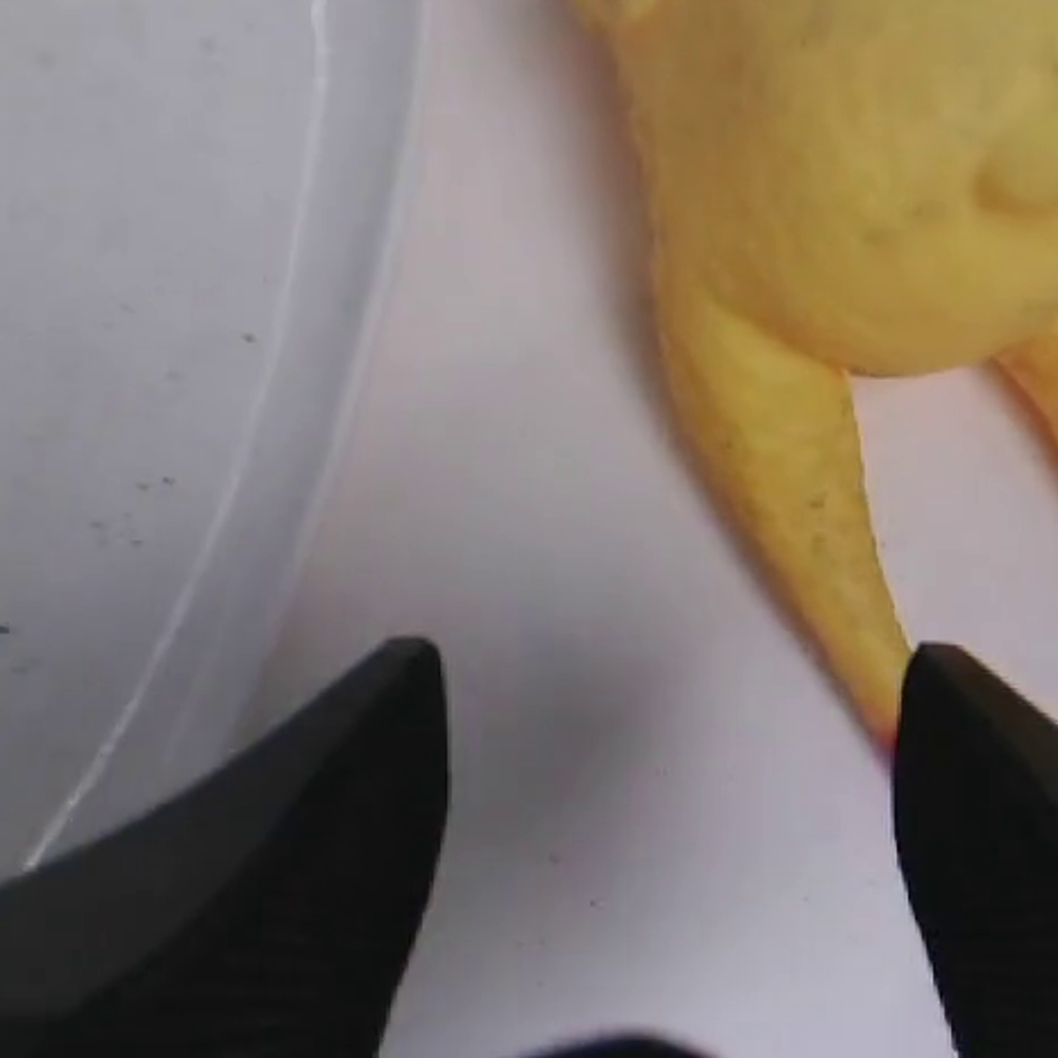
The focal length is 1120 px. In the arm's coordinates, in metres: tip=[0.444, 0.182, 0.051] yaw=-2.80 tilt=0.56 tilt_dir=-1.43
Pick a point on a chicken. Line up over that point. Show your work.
Chicken: pixel (907, 166)
Going straight down, the gripper lands at: (615, 749)
Offset right in the picture ≈ 0.026 m
Offset up in the picture ≈ 0.071 m
Picture right, in the arm's axes = (cos(yaw), sin(yaw)) = (cos(-2.80), sin(-2.80)) = (-0.942, -0.335)
Picture up, in the arm's axes = (-sin(yaw), cos(yaw)) = (0.335, -0.942)
Move = offset right × picture right + offset up × picture up = 0.026 × (-0.942, -0.335) + 0.071 × (0.335, -0.942) = (-0.001, -0.076) m
Target = tip + move = (0.444, 0.182) + (-0.001, -0.076) = (0.443, 0.106) m
Length of the move = √((-0.001)² + (-0.076)²) = 0.076 m
Lined up before moving (within 0.02 m)? 0.076 ≥ 0.02, so no
